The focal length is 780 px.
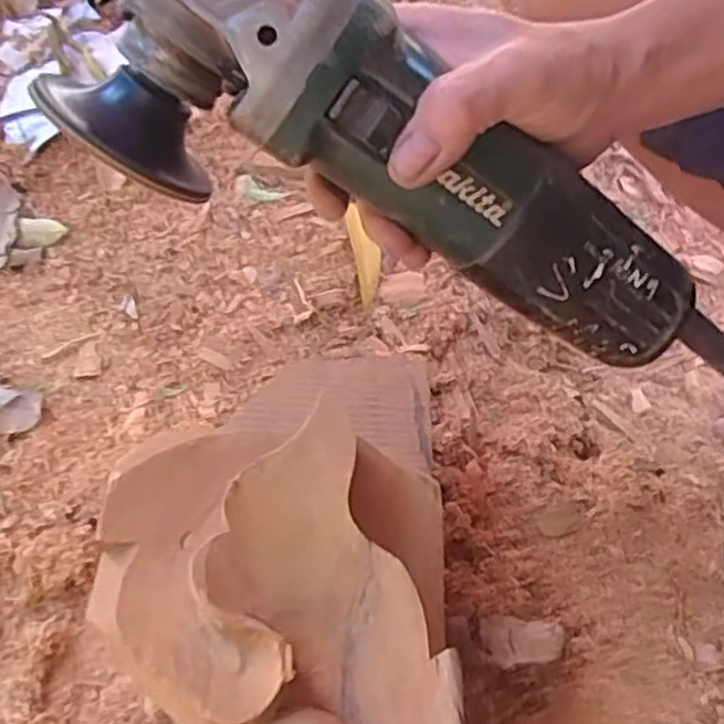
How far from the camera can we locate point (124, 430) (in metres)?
0.594

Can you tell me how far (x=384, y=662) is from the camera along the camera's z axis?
0.348m

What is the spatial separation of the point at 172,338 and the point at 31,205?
0.663 ft

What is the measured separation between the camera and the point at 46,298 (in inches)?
26.47

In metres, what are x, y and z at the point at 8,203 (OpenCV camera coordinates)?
(-0.316, -0.142, 0.705)

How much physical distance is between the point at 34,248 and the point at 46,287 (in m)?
0.045

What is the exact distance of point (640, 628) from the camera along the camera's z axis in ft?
1.683

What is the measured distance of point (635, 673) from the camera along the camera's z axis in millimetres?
499

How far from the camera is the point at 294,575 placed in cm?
35.8

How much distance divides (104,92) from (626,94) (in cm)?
20.7

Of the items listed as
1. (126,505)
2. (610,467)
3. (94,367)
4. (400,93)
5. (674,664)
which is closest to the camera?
(400,93)

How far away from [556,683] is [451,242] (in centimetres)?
31.6

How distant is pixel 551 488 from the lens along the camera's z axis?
1.802ft

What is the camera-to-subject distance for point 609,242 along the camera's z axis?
0.325 m

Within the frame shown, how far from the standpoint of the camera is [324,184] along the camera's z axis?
1.058 ft

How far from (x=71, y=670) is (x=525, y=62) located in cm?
46.2

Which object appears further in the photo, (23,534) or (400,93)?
(23,534)

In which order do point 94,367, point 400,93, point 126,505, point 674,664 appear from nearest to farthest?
1. point 400,93
2. point 126,505
3. point 674,664
4. point 94,367

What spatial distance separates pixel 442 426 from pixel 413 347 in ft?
0.230

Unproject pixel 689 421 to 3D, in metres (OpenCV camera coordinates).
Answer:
(0.260, 0.047, 0.613)

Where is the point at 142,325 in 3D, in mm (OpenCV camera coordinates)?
(-179, -30, 642)

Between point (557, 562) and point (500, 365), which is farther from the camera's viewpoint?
point (500, 365)

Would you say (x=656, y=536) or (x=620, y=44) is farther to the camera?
(x=656, y=536)
